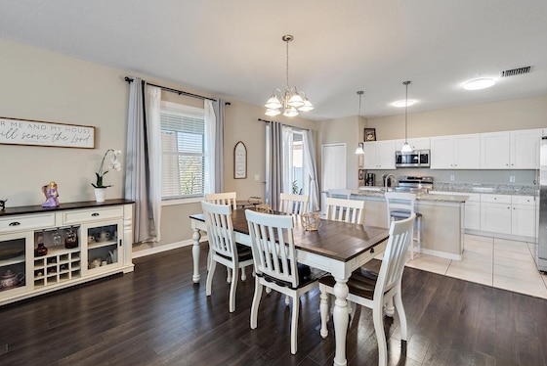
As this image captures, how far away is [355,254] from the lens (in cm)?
174

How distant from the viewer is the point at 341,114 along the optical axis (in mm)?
6367

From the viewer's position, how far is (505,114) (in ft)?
16.7

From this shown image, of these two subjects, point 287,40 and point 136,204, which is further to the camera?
point 136,204

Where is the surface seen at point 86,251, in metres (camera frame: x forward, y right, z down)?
(3.07, -2.13, 0.77)

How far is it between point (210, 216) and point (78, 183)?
6.82ft

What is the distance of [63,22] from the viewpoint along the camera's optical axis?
251 centimetres

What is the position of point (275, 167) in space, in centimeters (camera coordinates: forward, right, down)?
(567, 6, -34)

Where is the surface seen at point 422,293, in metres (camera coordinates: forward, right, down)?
(2.77, 1.59, 1.17)

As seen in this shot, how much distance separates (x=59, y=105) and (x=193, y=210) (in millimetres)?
2309

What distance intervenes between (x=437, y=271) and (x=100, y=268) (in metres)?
4.16

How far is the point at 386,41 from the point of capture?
2761 millimetres

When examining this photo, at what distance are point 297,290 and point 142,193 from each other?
9.24 ft

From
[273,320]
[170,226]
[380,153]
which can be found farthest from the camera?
[380,153]

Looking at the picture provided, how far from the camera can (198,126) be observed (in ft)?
15.0

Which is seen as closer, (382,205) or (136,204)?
(136,204)

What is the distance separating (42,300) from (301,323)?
261 centimetres

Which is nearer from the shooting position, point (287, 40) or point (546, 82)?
point (287, 40)

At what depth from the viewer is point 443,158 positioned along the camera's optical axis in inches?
218

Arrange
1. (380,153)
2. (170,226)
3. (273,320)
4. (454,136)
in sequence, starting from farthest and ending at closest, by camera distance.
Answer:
(380,153), (454,136), (170,226), (273,320)

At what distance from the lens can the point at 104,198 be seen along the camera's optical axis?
133 inches

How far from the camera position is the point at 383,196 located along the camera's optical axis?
428 centimetres

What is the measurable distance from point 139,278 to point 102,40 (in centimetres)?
273
